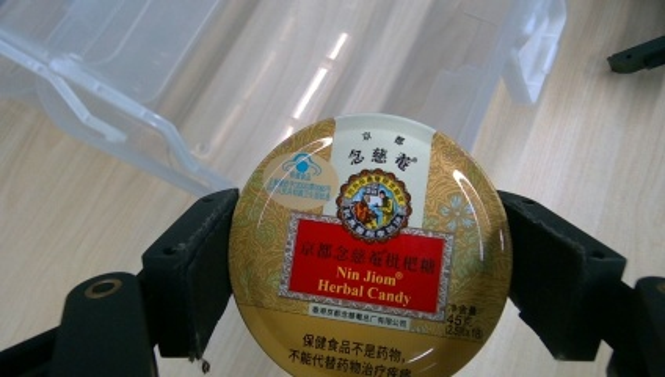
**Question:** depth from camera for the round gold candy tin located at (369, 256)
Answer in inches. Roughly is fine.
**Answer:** The camera sees the round gold candy tin located at (369, 256) at a depth of 3 in.

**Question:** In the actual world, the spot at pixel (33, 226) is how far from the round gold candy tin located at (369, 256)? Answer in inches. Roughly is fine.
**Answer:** The 3D distance between the spot at pixel (33, 226) and the round gold candy tin located at (369, 256) comes to 11 in.

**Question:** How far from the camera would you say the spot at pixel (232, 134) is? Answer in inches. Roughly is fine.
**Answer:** The distance between the camera and the spot at pixel (232, 134) comes out to 10 in.

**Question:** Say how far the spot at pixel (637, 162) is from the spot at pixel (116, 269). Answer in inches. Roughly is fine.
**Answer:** Between the spot at pixel (637, 162) and the spot at pixel (116, 269), the distance is 15 in.

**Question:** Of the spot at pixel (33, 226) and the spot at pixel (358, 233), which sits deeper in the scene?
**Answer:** Of the spot at pixel (33, 226) and the spot at pixel (358, 233), the more distant from the viewpoint is the spot at pixel (33, 226).

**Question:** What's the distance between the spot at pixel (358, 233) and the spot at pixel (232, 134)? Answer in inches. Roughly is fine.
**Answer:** Between the spot at pixel (358, 233) and the spot at pixel (232, 134), the distance is 8 in.

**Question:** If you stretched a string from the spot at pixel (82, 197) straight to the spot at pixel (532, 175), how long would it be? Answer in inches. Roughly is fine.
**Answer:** The distance of the spot at pixel (82, 197) from the spot at pixel (532, 175) is about 13 in.

